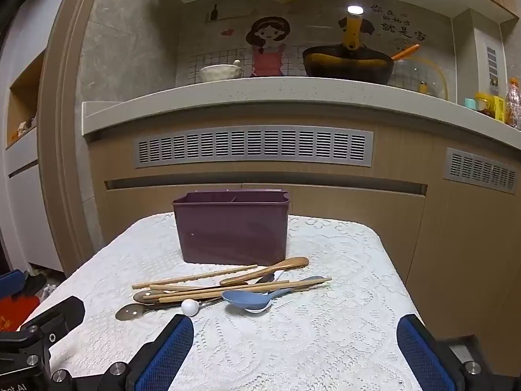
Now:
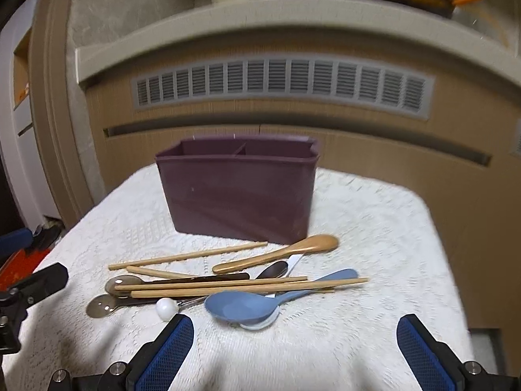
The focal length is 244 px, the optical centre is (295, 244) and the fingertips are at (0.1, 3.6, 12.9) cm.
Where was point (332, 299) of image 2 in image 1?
[307, 294]
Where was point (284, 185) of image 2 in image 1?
[267, 222]
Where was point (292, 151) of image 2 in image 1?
[270, 199]
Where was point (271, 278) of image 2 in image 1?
[264, 282]
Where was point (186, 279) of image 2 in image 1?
[201, 288]
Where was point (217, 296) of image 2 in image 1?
[227, 295]
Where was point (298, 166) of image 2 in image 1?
[277, 207]
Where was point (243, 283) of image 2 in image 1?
[244, 286]
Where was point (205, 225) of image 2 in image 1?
[208, 257]
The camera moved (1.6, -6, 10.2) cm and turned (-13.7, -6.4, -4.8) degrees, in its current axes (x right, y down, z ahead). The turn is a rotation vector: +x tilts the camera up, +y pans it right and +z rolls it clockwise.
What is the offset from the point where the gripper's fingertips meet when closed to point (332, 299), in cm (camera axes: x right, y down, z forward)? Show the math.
Match in image 1: (307, 294)
Lens distortion: small
Corrected for the turn = (307, 294) rotated by (13.7, 6.4, 4.8) degrees = (332, 237)
Shift in y = 237 − 299 = -62 px
Pixels from centre = 237 − 244 = -7 px
Depth = (focal length × move down − pixels from centre × move ahead) ÷ shift = (244 × (-6) − (-7) × 10.2) ÷ (-62) = (-1464 − (-71.4)) ÷ (-62) = -1392.6 ÷ (-62) = 22.5 cm
Right of the camera = (x − centre x) × depth ÷ focal length = (332 − 295) × 22.5 ÷ 244 = 3.4 cm
Down from the camera = (y − centre y) × depth ÷ focal length = (299 − 244) × 22.5 ÷ 244 = 5.1 cm
From the fingertips = (right, down, depth) − fingertips = (3.4, 5.1, 22.5) − (0.1, 3.6, 12.9) = (3.3, 1.5, 9.6) cm
Is that point where the fingertips would close? no
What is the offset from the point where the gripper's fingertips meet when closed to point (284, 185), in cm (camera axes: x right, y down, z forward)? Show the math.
Match in image 1: (267, 222)
Lens distortion: small
Corrected for the turn = (267, 222) rotated by (13.7, 6.4, 4.8) degrees = (298, 160)
Shift in y = 160 − 185 = -25 px
Pixels from centre = 160 − 244 = -84 px
Depth = (focal length × move down − pixels from centre × move ahead) ÷ shift = (244 × (-6) − (-84) × 10.2) ÷ (-25) = (-1464 − (-856.8)) ÷ (-25) = -607.2 ÷ (-25) = 24.3 cm
Right of the camera ≈ -1.1 cm
Down from the camera ≈ -6.0 cm
From the fingertips = (right, down, depth) − fingertips = (-1.1, -6.0, 24.3) − (0.1, 3.6, 12.9) = (-1.2, -9.6, 11.4) cm
Is that point where the fingertips would close? no
